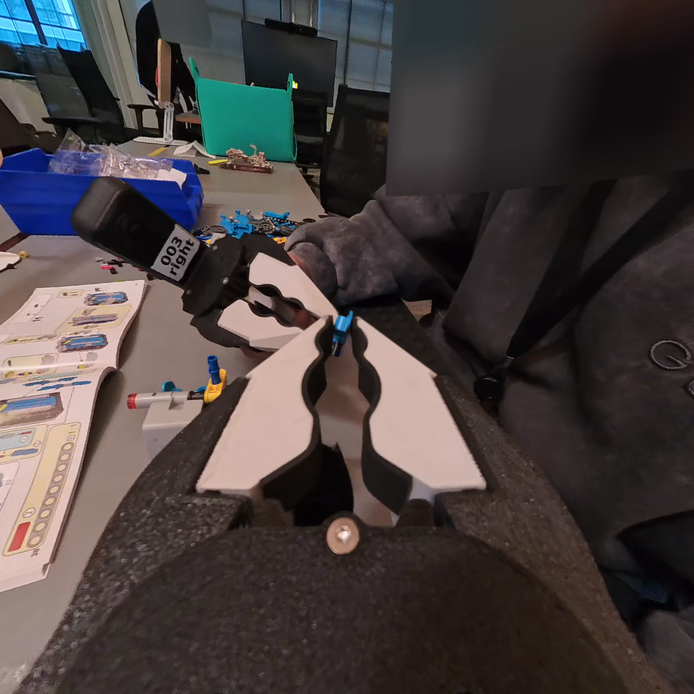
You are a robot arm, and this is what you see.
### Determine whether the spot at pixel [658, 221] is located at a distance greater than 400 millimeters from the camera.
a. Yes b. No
b. No

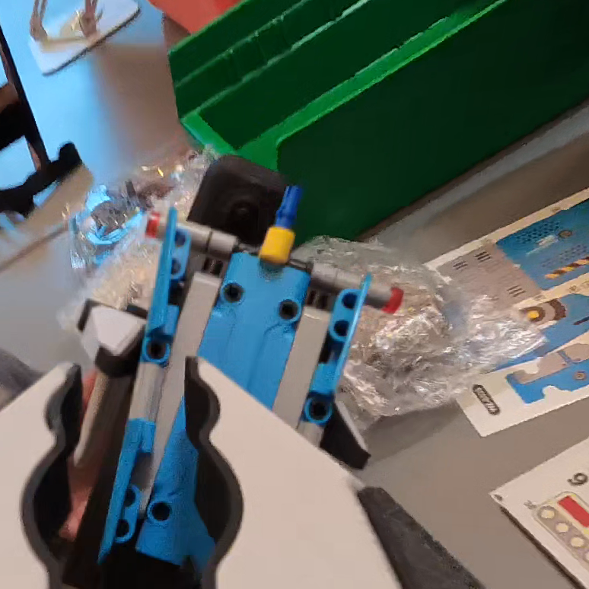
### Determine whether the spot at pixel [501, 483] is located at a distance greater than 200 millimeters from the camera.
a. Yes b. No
a. Yes

